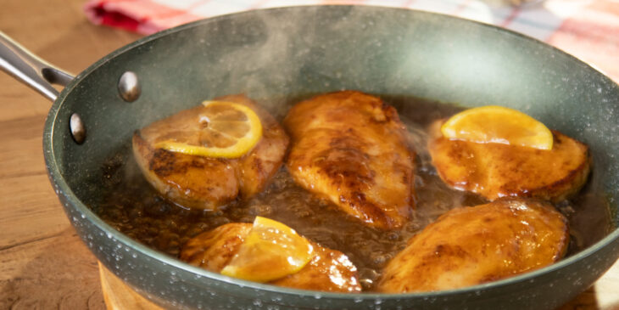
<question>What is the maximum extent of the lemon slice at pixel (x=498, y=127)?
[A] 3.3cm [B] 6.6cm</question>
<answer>B</answer>
